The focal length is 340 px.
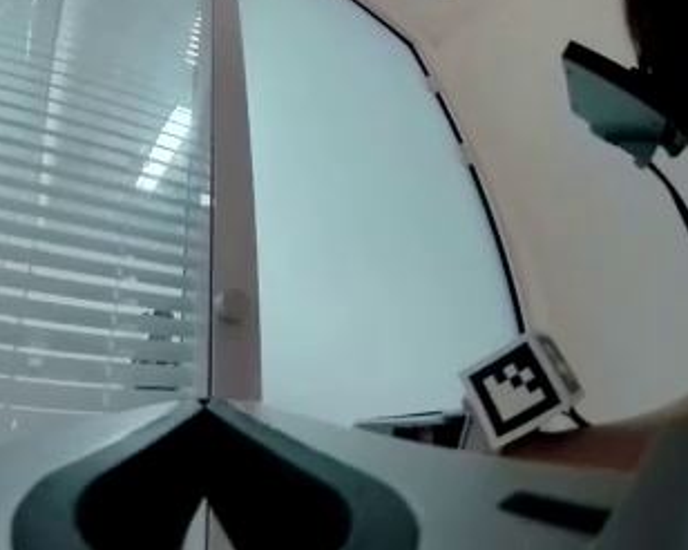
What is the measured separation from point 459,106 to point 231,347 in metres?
1.35

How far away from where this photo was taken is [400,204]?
707 millimetres

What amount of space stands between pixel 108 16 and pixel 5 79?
0.19 m

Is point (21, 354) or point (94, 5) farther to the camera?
point (94, 5)

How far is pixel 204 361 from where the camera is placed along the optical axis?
0.909ft

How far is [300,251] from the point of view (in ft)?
1.48

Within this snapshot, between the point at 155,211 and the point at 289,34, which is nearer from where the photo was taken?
the point at 155,211

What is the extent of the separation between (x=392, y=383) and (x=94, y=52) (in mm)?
615

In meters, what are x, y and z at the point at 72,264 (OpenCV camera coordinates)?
(-0.217, -0.003, 0.215)

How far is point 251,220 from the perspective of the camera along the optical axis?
0.35 metres

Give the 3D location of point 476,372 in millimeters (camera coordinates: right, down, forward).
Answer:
(102, 72, 266)

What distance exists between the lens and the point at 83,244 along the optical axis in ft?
0.74

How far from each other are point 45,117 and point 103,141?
66 mm

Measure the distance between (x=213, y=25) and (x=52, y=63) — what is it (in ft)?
0.95

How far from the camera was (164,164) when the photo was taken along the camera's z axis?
305 millimetres

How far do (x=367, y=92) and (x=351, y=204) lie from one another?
392 mm

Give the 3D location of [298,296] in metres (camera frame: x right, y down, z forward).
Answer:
(-0.056, 0.027, 0.430)

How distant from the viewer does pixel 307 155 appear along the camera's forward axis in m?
0.53

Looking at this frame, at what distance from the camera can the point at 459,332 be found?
0.74 metres

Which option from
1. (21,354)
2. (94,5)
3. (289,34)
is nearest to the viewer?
(21,354)

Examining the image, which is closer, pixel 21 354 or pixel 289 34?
pixel 21 354

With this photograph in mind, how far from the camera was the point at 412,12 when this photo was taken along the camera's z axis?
1.63 metres

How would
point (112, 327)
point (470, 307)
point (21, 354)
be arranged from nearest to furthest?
point (21, 354)
point (112, 327)
point (470, 307)
